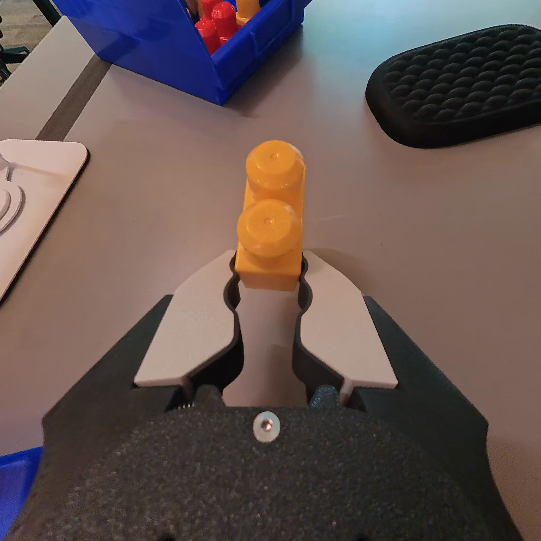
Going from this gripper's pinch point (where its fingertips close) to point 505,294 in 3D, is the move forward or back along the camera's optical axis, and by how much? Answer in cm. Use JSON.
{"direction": "forward", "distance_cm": 2.4}

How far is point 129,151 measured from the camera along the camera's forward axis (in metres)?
0.275

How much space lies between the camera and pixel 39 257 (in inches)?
9.30

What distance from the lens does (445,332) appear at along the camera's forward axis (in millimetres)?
164

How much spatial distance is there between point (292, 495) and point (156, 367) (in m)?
0.045

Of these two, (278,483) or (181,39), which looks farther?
(181,39)

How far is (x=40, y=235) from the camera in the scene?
0.810 feet

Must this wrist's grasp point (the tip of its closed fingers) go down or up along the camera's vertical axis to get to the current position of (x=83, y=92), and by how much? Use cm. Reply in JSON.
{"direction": "up", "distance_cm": 25.1}

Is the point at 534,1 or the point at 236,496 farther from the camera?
the point at 534,1

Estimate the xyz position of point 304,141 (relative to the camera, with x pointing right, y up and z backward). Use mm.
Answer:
(37, 139, -245)

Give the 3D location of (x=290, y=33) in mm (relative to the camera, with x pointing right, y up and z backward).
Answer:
(27, 322, -309)

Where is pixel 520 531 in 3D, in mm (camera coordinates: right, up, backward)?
(137, -143, -124)

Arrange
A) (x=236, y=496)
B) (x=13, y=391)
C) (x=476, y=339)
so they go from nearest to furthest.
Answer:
(x=236, y=496) → (x=476, y=339) → (x=13, y=391)

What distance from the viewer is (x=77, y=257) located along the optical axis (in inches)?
9.06

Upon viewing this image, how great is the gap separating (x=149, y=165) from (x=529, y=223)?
0.367 metres

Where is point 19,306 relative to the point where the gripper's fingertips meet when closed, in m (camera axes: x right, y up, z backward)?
(-0.240, -0.044, -0.075)

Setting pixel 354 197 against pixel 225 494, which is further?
pixel 354 197

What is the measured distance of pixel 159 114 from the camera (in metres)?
0.293

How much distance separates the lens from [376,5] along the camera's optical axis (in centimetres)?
31.3

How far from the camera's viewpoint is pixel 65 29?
412 millimetres

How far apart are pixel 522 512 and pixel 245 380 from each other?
0.174 metres

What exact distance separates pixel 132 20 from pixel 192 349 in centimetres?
36.0

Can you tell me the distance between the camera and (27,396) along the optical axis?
187mm

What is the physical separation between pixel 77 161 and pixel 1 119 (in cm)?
19.7

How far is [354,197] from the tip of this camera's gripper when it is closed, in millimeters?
121

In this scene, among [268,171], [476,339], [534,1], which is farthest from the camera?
[534,1]

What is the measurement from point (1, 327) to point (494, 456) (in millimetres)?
399
